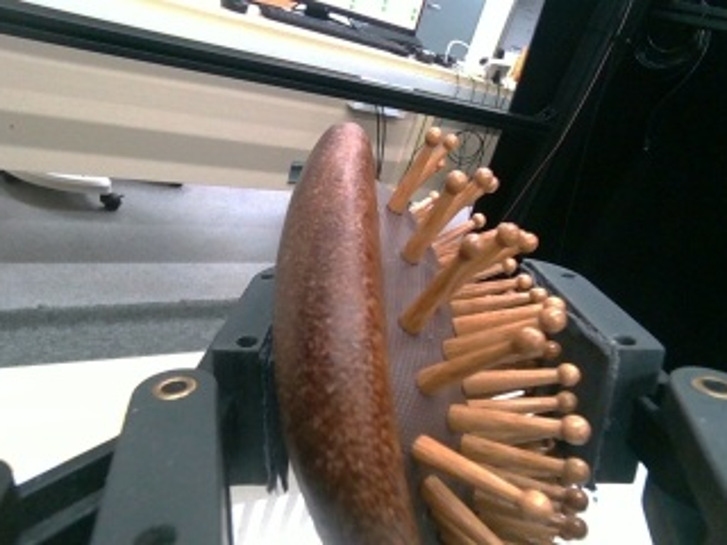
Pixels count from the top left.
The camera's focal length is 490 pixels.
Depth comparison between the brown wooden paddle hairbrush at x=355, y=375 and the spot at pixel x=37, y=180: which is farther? spot at pixel x=37, y=180
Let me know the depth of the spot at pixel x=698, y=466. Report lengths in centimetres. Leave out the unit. 6.2
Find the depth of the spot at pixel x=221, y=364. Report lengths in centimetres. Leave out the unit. 8.2
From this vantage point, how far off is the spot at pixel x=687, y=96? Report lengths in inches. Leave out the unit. 46.0
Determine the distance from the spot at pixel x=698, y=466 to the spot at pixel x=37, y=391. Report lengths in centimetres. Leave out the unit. 34.2
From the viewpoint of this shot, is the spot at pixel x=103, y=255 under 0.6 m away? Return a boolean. False
